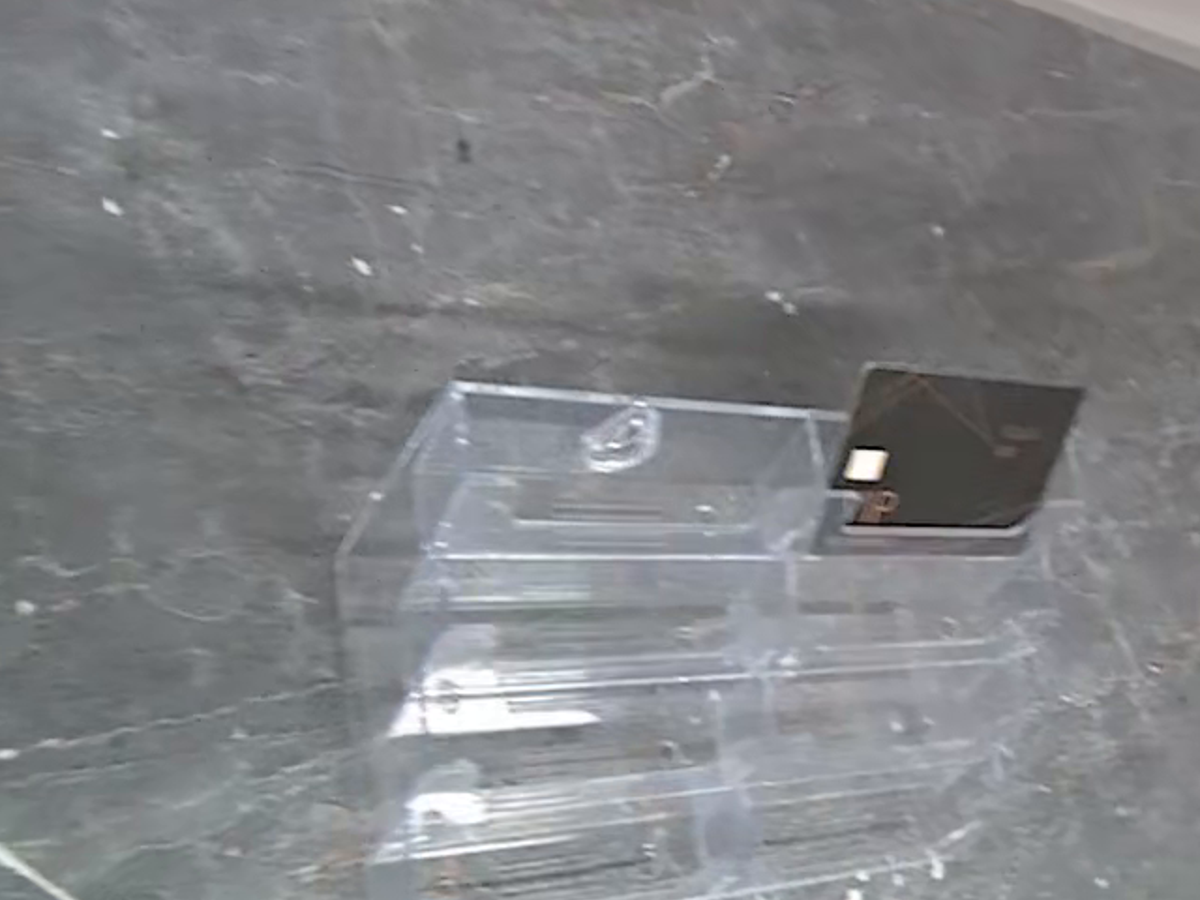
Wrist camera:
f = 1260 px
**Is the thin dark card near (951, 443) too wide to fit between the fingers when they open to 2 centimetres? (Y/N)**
Y.

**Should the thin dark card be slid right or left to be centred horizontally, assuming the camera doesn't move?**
Left.

